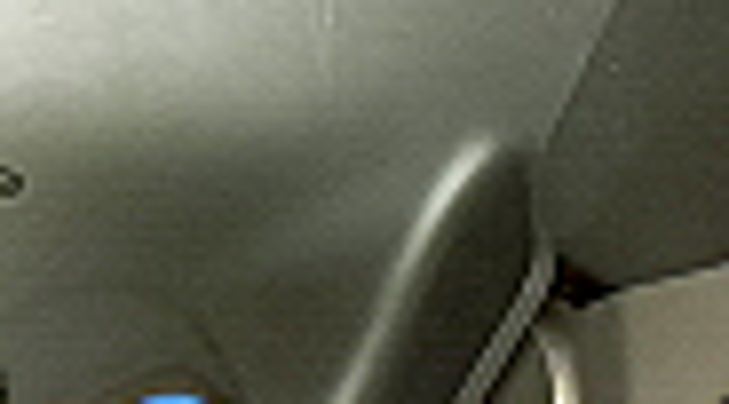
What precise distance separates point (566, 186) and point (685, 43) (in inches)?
4.21

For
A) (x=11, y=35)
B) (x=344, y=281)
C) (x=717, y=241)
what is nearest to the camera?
(x=11, y=35)

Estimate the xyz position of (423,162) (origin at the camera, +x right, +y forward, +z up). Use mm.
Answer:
(25, 296, 16)

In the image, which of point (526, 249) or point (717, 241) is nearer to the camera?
point (526, 249)

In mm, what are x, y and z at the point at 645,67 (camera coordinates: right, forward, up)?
(150, 365, 72)

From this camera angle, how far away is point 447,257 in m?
0.293

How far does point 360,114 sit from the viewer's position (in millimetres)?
285

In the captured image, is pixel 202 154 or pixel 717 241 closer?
pixel 202 154

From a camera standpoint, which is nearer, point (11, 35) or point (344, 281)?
point (11, 35)

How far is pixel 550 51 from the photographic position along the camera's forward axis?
1.007 feet

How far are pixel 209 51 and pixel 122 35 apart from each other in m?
0.029

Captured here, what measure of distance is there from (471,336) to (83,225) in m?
0.147

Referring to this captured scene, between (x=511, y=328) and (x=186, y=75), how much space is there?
0.499ft

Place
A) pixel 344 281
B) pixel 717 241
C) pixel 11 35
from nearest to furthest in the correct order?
pixel 11 35
pixel 344 281
pixel 717 241

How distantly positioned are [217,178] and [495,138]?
11.7cm

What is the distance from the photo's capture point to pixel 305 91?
0.909 feet

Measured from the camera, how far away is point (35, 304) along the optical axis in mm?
256

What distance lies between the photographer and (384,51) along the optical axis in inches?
11.21

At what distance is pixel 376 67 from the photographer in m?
0.285

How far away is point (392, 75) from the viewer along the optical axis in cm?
28.7

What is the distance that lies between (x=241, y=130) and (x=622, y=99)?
204mm

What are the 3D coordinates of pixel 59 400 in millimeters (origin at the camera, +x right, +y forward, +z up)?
(-107, 263, -71)

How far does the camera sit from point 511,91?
30.4 centimetres
